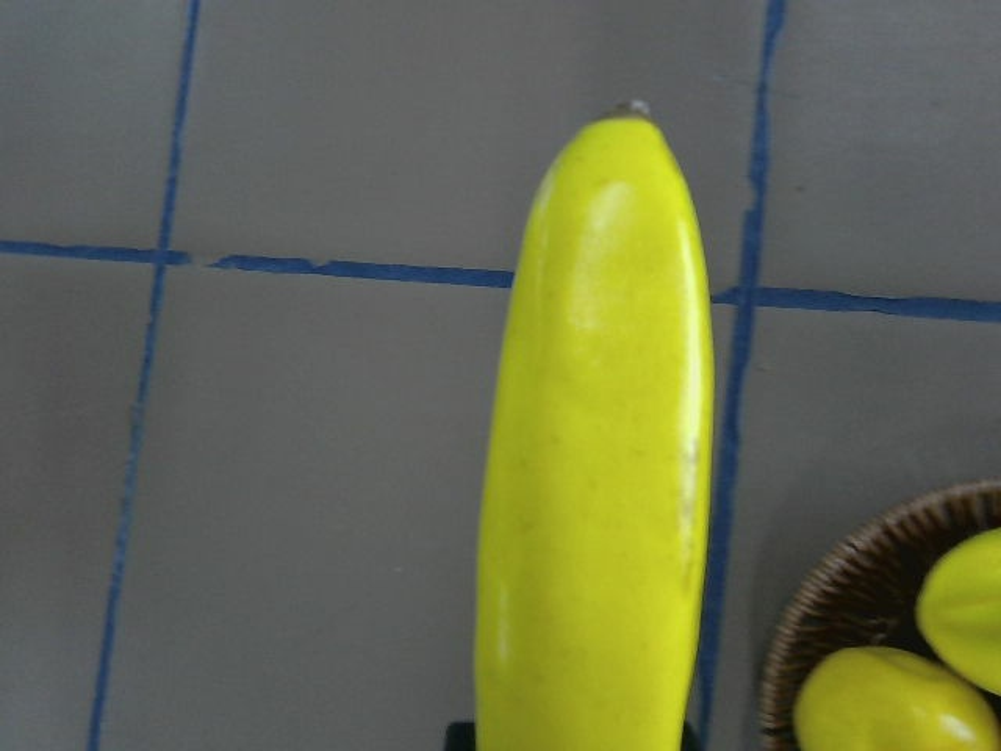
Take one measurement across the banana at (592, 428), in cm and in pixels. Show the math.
Real size ≈ 3.8 cm
Opposite edges: (493, 423), (709, 434)
Size in pixels = sqrt((709 - 493)^2 + (434 - 423)^2) = 216 px
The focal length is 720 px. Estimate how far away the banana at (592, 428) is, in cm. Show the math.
Depth = focal length * real size / size in pixels = 720 * 3.8 / 216 = 12.7 cm
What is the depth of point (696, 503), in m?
0.125
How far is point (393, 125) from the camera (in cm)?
46.4
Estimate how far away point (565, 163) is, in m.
0.140
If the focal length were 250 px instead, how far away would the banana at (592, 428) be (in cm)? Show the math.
Depth = focal length * real size / size in pixels = 250 * 3.8 / 216 = 4.4 cm
